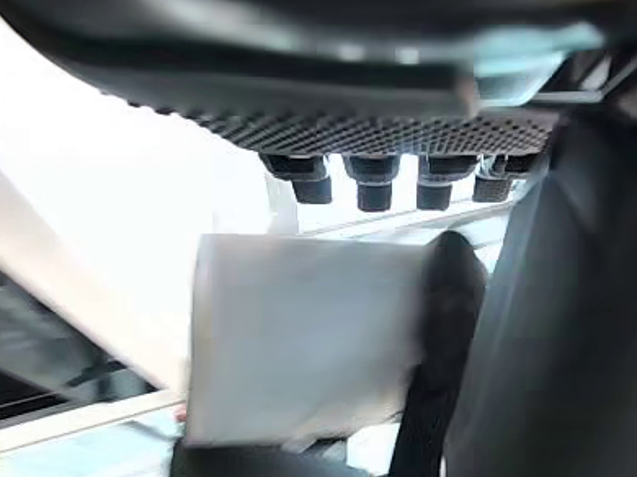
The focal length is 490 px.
Which one is more distant from the lens: point 381,352 or point 169,391? point 169,391
At what distance from the camera does point 510,314 appear? roughly 5.8 centimeters
Report the depth value at point 293,419. roughly 16.1 centimeters
depth of point 222,394 roughly 16.0 centimeters
What distance is there between point 381,352 and point 301,360? roughly 2.6 centimeters
Along the viewing direction, how far away is point 301,360? roughly 15.7 centimeters
Find the depth of point 361,356. roughly 15.5 centimeters
Point 361,356 from point 222,394, distance? roughly 4.7 centimeters
